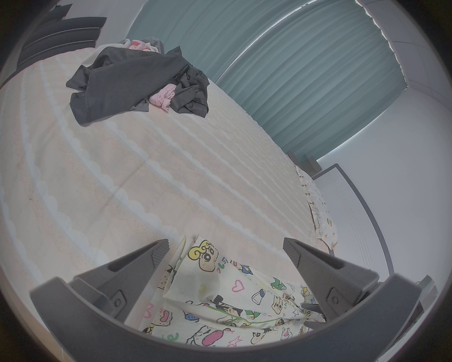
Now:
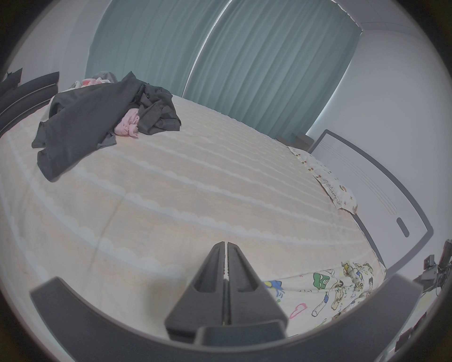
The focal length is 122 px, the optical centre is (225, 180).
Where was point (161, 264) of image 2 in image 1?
[162, 223]
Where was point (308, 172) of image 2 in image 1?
[304, 195]
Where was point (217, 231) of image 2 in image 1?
[210, 213]
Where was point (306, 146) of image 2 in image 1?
[312, 171]
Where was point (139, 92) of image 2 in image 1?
[182, 71]
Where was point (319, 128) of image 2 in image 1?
[330, 160]
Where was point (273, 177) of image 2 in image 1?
[270, 188]
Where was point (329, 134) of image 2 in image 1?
[337, 168]
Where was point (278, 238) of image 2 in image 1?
[255, 238]
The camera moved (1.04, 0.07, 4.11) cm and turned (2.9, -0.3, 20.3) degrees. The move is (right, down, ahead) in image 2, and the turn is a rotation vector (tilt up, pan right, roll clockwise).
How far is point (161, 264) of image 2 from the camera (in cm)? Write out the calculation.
Match in image 1: (162, 223)
Lens distortion: too large to triangulate
Estimated depth ≈ 10.9 cm
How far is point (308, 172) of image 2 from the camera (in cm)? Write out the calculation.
Match in image 1: (304, 195)
Lens distortion: too large to triangulate
Estimated depth ≈ 78.6 cm
